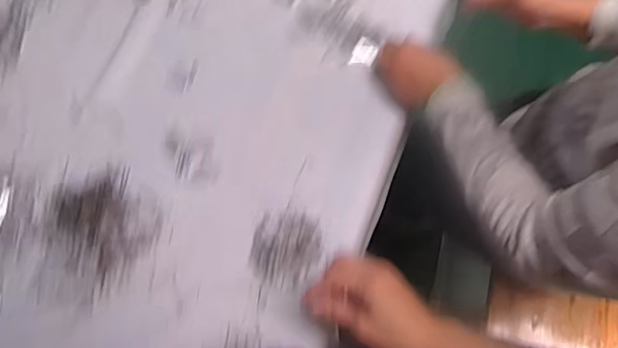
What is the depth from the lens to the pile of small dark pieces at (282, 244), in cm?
62.6
